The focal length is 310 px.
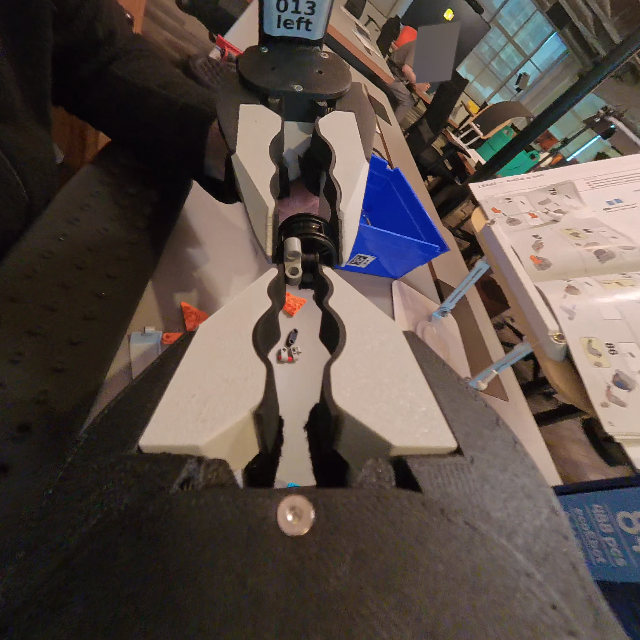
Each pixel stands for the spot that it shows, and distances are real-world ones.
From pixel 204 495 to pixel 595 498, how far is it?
1.227 ft

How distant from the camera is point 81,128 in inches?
22.33

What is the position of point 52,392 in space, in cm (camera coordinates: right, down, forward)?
(-17.5, 4.6, 19.6)

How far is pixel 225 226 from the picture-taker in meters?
0.39

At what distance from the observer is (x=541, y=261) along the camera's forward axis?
1.323 ft

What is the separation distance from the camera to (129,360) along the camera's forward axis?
0.25 m

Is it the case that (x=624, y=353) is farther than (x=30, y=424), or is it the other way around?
(x=624, y=353)

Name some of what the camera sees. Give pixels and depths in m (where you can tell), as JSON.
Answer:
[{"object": "wheel", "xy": [303, 227], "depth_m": 0.148}, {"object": "blue bin", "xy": [394, 225]}, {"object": "open instruction booklet", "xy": [592, 269], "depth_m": 0.390}, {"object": "grey connector", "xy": [292, 255], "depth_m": 0.135}]

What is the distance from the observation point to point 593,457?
2605 mm

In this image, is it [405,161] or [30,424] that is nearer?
[30,424]

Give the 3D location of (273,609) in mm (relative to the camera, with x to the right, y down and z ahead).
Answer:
(-6, 37, 43)

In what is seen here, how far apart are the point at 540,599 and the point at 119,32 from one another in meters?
0.45

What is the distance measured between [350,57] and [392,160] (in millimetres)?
1048

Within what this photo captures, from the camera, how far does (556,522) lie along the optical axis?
0.190 feet

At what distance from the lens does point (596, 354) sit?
0.33 meters

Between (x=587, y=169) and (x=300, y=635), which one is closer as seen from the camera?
(x=300, y=635)

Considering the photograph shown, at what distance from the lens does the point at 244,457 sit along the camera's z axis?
0.246 ft

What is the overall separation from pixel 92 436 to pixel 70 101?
39.8 cm
